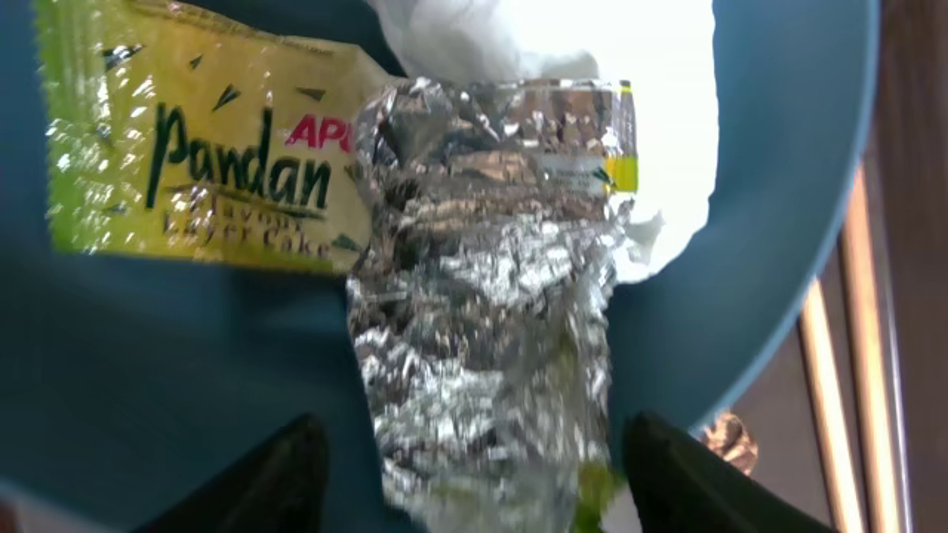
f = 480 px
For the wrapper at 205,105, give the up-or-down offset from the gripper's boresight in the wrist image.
5.7 centimeters up in the wrist view.
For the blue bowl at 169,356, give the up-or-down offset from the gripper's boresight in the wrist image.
0.7 centimeters up in the wrist view.
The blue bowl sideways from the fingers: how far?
Approximately 6.8 centimeters left.
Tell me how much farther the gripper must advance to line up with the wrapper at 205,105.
4.5 centimeters ahead.
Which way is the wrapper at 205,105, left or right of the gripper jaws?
Should be left.
